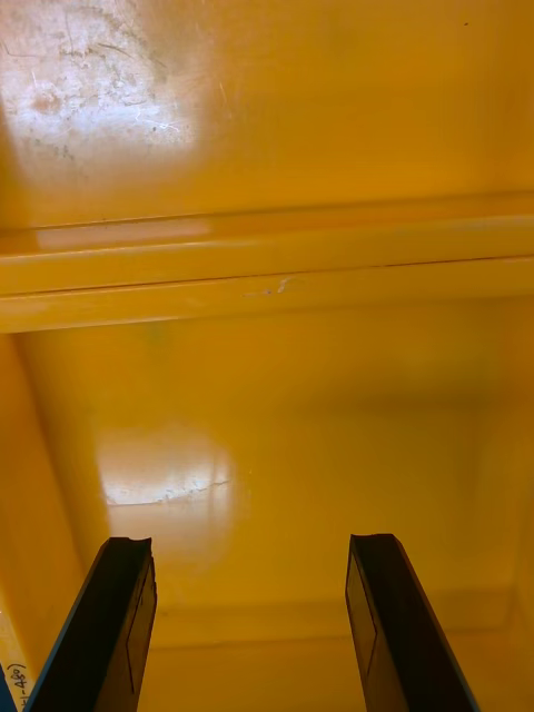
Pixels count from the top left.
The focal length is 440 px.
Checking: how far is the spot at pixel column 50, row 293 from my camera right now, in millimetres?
166

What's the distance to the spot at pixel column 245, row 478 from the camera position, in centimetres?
27.1

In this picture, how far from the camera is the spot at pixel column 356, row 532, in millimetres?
285

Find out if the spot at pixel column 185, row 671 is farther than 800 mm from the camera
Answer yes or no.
no

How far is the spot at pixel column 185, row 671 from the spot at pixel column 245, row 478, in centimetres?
16.1

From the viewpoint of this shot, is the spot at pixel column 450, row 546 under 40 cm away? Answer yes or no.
yes

